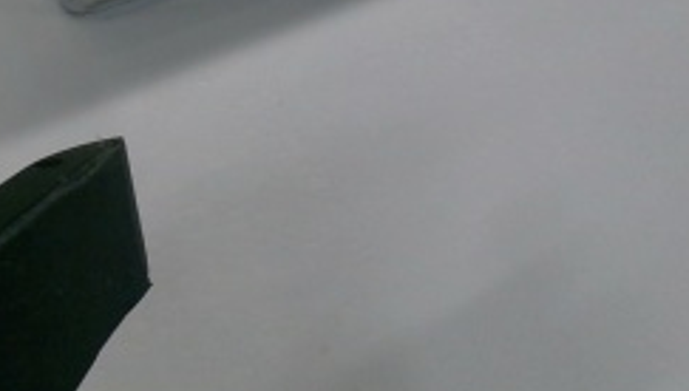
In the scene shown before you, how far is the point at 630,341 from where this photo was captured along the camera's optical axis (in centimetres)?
15.1

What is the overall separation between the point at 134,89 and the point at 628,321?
0.164 m

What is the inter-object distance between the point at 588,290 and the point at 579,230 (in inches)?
0.73

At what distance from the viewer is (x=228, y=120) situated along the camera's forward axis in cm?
19.7

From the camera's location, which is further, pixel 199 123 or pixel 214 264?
pixel 199 123

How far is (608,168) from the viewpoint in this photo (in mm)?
183

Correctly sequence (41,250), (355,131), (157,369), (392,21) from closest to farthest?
(41,250), (157,369), (355,131), (392,21)

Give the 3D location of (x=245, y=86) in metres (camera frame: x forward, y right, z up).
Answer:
(0.205, -0.032, 0.036)

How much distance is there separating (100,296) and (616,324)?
0.411ft

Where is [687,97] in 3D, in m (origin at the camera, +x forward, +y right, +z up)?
(0.199, 0.116, 0.033)

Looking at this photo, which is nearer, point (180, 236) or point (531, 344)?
point (531, 344)

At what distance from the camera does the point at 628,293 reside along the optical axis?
0.158 m

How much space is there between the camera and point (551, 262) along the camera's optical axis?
16.5cm

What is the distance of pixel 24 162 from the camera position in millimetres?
188

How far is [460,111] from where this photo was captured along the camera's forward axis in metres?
0.198

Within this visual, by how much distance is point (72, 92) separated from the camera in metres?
0.205

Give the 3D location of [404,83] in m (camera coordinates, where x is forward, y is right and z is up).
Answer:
(0.205, 0.020, 0.038)

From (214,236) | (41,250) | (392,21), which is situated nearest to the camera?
(41,250)

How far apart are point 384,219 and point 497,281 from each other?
0.036 meters

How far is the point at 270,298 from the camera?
0.527 ft

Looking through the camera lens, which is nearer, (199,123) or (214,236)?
(214,236)

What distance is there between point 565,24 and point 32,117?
0.608ft

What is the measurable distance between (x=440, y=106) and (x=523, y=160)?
3.3cm
